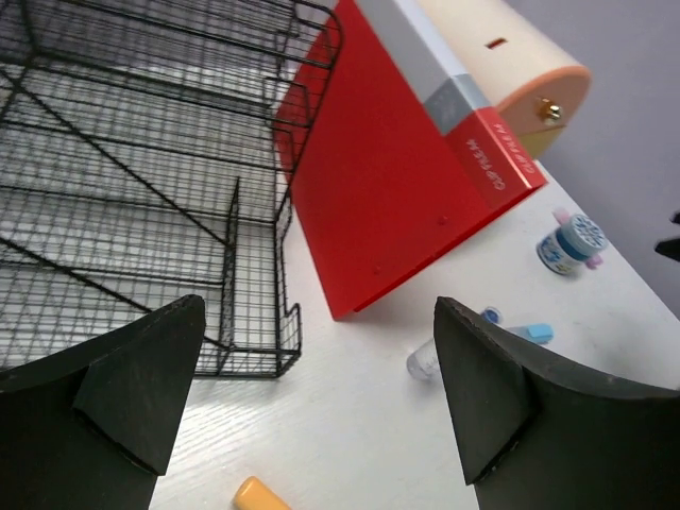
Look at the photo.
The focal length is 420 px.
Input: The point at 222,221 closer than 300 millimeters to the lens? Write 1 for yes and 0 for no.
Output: 0
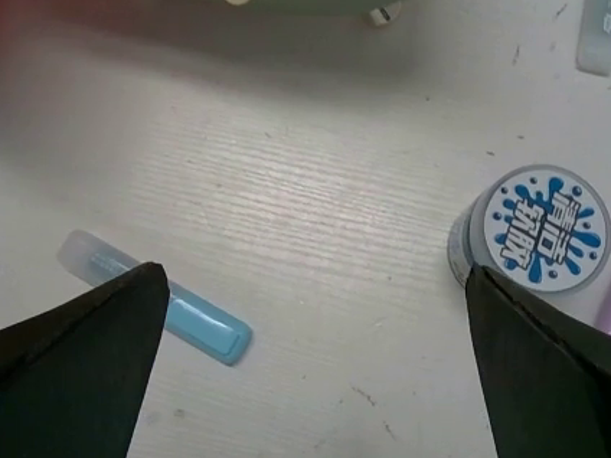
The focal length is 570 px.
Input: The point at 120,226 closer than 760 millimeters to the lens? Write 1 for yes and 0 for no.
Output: 1
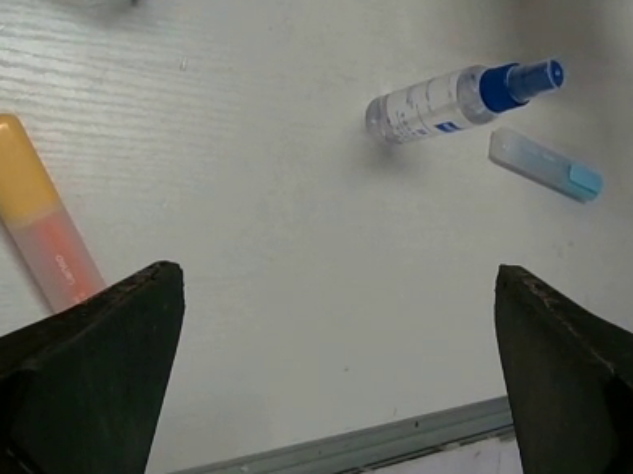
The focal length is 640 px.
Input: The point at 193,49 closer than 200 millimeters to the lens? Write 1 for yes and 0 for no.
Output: 0
